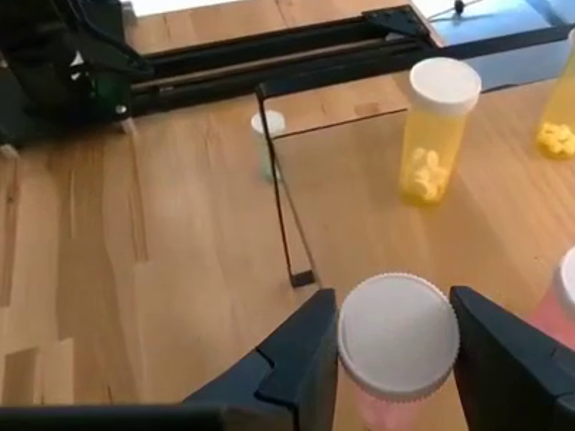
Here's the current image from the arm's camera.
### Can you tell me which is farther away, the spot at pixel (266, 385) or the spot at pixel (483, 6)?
The spot at pixel (483, 6)

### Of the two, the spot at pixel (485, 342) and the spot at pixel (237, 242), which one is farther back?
The spot at pixel (237, 242)

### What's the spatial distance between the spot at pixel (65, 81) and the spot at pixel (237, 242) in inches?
8.8 inches

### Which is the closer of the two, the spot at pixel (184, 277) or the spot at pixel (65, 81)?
The spot at pixel (184, 277)

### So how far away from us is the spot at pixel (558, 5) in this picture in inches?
80.1 inches

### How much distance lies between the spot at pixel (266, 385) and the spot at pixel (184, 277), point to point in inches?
12.4 inches

